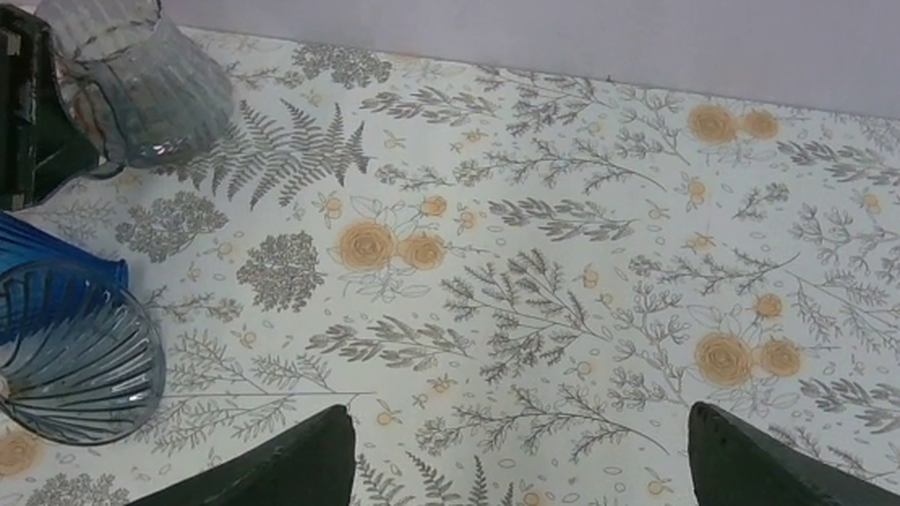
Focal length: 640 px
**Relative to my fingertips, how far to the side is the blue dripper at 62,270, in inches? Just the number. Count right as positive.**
-10.6

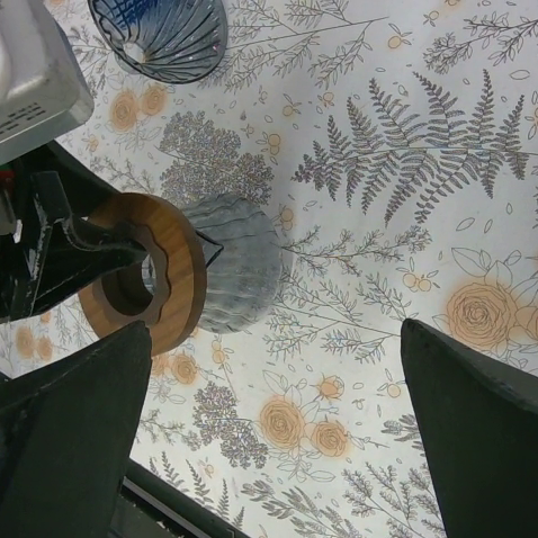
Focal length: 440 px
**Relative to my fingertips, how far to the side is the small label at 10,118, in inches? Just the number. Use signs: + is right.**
-3.1

